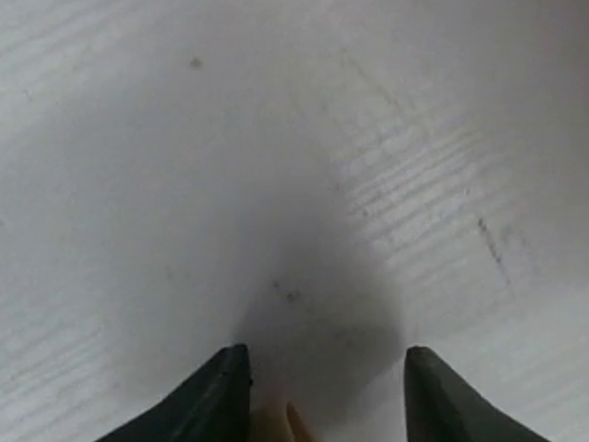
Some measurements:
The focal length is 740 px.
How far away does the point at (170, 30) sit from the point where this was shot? Roughly 12.9 centimeters.
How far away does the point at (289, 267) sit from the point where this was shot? Roughly 14.6 centimeters.
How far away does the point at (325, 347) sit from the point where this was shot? Roughly 15.2 centimeters.
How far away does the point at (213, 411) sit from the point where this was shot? Roughly 10.7 centimeters.
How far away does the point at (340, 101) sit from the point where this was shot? Roughly 13.7 centimeters.
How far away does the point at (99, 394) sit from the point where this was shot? Roughly 14.8 centimeters.
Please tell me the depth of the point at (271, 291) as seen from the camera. It's roughly 14.7 centimeters from the lens.
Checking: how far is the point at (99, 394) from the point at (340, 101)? Roughly 7.5 centimeters.
